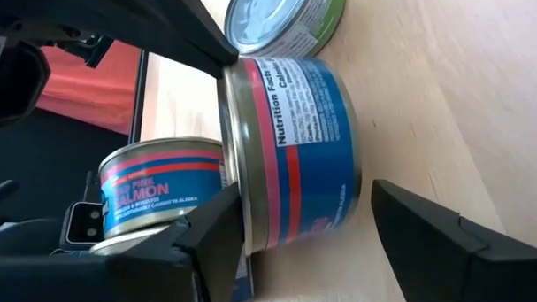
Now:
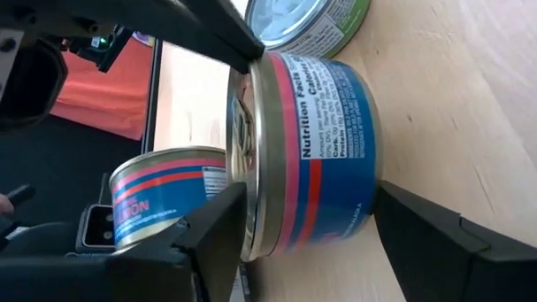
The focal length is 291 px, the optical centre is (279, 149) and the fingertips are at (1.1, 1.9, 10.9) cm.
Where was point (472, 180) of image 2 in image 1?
[426, 182]
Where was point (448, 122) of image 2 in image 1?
[408, 129]
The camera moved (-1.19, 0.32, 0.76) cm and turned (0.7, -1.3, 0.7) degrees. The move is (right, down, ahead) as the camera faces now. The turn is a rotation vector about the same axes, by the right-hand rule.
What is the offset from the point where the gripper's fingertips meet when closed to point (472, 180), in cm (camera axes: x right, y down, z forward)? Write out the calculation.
In image 1: (426, 182)
Lens distortion: small
Without the rotation = (426, 182) rotated by (-0.7, 1.3, -0.7) degrees = (435, 184)
Shift in x = 435 − 472 = -37 px
Pixels from centre = 435 − 279 = 156 px
Depth = (focal length × move right − pixels from centre × move ahead) / shift = (291 × (-1.19) − 156 × 0.76) / (-37) = (-346.29 − 118.56) / (-37) = -464.85 / (-37) = 12.6 cm
Right of the camera = (x − centre x) × depth / focal length = (472 − 279) × 12.6 / 291 = 8.4 cm
Down from the camera = (y − centre y) × depth / focal length = (180 − 149) × 12.6 / 291 = 1.3 cm
Offset = (right, down, depth) − fingertips = (8.4, 1.3, 12.6) − (1.1, 1.9, 10.9) = (7.3, -0.6, 1.7) cm
Would the fingertips close on that exact spot? no
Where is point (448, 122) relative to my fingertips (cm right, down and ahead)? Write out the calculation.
In image 1: (408, 129)
Lens distortion: small
Without the rotation = (408, 129) rotated by (-0.7, 1.3, -0.7) degrees = (416, 131)
Shift in x = 416 − 448 = -32 px
Pixels from centre = 416 − 279 = 137 px
Depth = (focal length × move right − pixels from centre × move ahead) / shift = (291 × (-1.19) − 137 × 0.76) / (-32) = (-346.29 − 104.12) / (-32) = -450.41 / (-32) = 14.1 cm
Right of the camera = (x − centre x) × depth / focal length = (448 − 279) × 14.1 / 291 = 8.2 cm
Down from the camera = (y − centre y) × depth / focal length = (122 − 149) × 14.1 / 291 = -1.3 cm
Offset = (right, down, depth) − fingertips = (8.2, -1.3, 14.1) − (1.1, 1.9, 10.9) = (7.1, -3.2, 3.2) cm
Would the fingertips close on that exact spot? no
